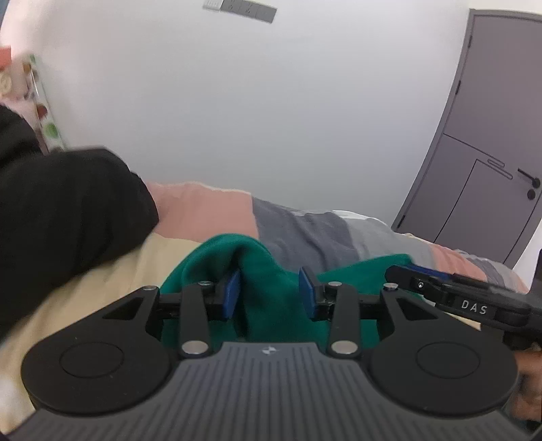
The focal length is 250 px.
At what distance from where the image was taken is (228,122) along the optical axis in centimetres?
114.5

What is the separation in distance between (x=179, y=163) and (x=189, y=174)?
79mm

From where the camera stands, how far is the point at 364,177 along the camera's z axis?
56.65 inches

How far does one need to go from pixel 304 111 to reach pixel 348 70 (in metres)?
0.328

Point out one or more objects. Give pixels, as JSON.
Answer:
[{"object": "green garment", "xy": [267, 288]}]

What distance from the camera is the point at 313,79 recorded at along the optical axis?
110.4cm

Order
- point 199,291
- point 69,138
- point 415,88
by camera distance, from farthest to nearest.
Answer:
point 415,88, point 69,138, point 199,291

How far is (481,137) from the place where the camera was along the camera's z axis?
1041mm

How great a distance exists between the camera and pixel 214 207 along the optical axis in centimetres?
34.0

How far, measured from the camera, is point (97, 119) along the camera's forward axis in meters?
0.974

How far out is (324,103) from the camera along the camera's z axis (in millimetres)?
1176

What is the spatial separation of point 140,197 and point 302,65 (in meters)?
1.124

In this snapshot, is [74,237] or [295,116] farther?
[295,116]

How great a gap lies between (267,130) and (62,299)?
1.176 m

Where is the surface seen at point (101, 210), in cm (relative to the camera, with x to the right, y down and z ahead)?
(-15.0, -0.6, 18.7)

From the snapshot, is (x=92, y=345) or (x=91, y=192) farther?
(x=91, y=192)

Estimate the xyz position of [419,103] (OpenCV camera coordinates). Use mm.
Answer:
(905, -694, 1236)

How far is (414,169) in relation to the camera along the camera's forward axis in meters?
1.475
